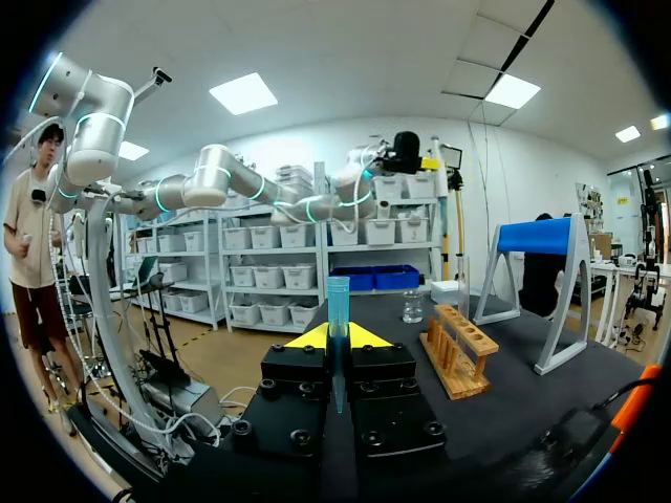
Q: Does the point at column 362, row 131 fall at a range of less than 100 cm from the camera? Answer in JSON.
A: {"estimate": false}
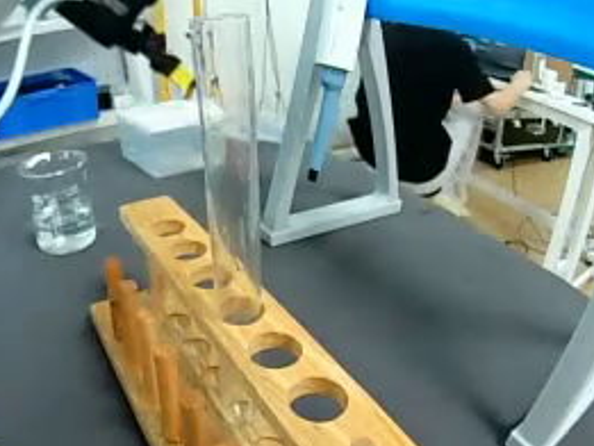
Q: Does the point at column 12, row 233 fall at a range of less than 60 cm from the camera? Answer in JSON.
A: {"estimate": true}
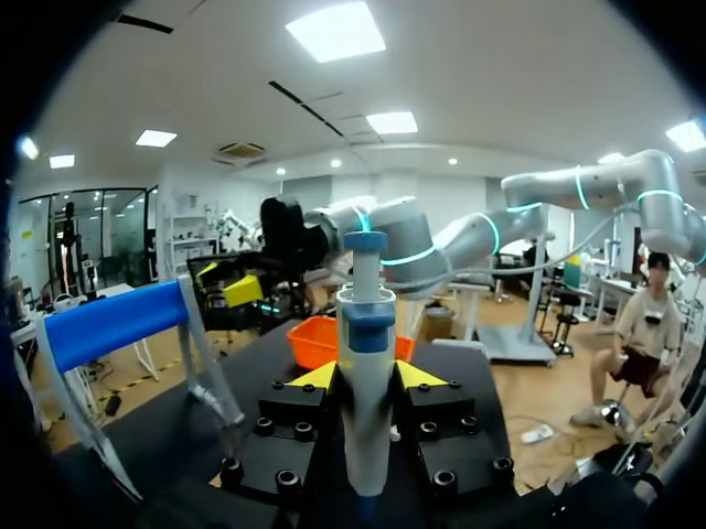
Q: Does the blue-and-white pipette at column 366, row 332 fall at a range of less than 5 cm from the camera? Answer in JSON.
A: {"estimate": false}
